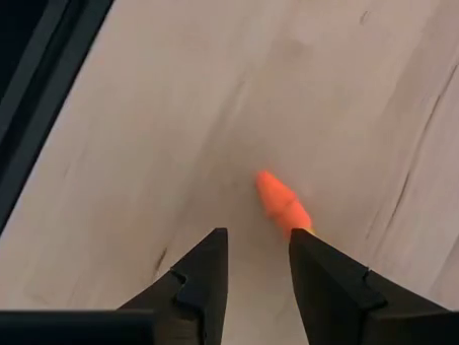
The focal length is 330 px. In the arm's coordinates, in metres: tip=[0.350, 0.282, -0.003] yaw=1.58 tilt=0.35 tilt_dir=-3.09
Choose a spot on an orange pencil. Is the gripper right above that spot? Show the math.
Orange pencil: pixel (284, 203)
Spot straight below the gripper: (261, 236)
Error right in the picture ≈ 0.008 m
Error up in the picture ≈ 0.012 m
Picture right, in the arm's axes = (cos(yaw), sin(yaw)) = (cos(1.58), sin(1.58)) = (-0.009, 1.000)
Picture up, in the arm's axes = (-sin(yaw), cos(yaw)) = (-1.000, -0.009)
Move = error right × picture right + error up × picture up = 0.008 × (-0.009, 1.000) + 0.012 × (-1.000, -0.009) = (-0.012, 0.008) m
Target = tip + move = (0.350, 0.282) + (-0.012, 0.008) = (0.338, 0.290) m
Distance to move = √((-0.012)² + 0.008²) = 0.014 m
Lined up (within 0.02 m)? 0.014 < 0.02, so yes
